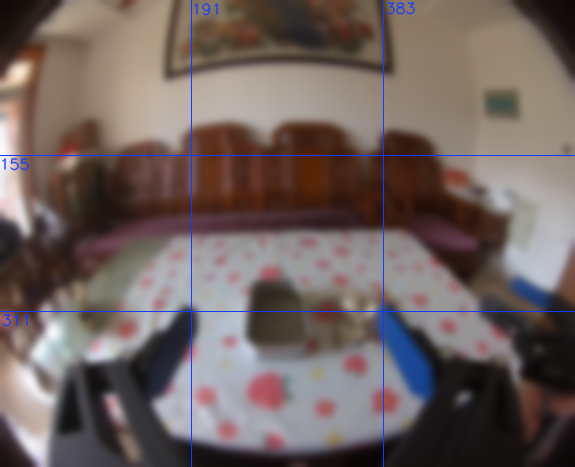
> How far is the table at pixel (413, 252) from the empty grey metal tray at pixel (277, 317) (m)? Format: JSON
{"answer_m": 0.61}
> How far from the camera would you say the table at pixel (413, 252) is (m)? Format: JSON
{"answer_m": 0.78}
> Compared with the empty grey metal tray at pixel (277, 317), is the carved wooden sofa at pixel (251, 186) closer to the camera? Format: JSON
{"answer": false}
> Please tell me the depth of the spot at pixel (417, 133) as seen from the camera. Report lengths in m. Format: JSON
{"answer_m": 1.41}
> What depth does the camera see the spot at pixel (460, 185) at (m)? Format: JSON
{"answer_m": 1.46}
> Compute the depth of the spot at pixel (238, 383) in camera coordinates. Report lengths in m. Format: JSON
{"answer_m": 0.34}
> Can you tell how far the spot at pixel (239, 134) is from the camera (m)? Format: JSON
{"answer_m": 1.42}
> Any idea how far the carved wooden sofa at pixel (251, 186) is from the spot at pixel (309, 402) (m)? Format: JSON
{"answer_m": 1.41}
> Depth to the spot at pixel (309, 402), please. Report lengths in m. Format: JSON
{"answer_m": 0.31}
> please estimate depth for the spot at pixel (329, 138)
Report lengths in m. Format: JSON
{"answer_m": 1.43}
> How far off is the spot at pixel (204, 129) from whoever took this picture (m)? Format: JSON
{"answer_m": 1.39}
